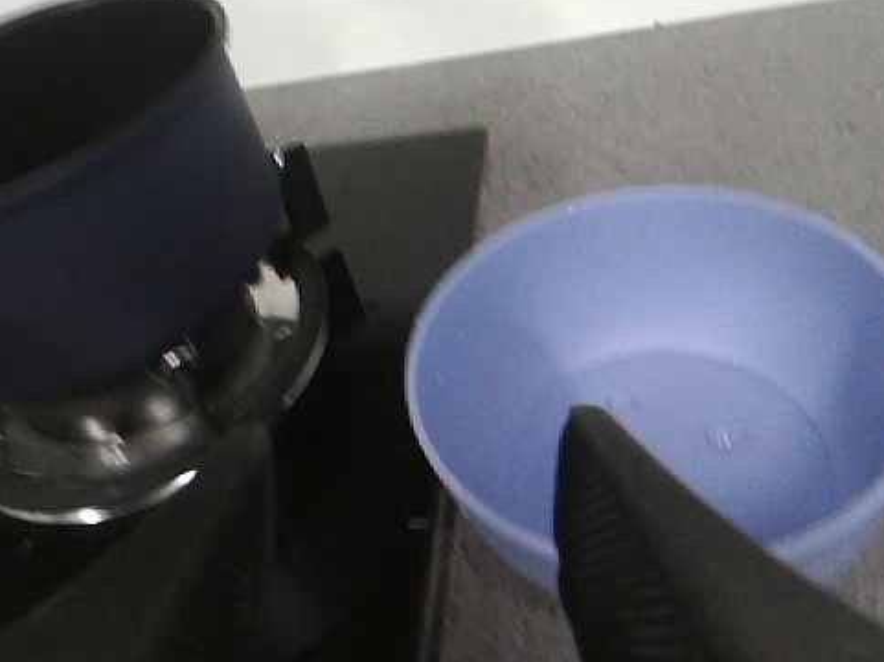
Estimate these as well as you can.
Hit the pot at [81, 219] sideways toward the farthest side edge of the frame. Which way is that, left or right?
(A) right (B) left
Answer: A
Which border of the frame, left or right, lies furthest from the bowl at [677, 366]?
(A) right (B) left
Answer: B
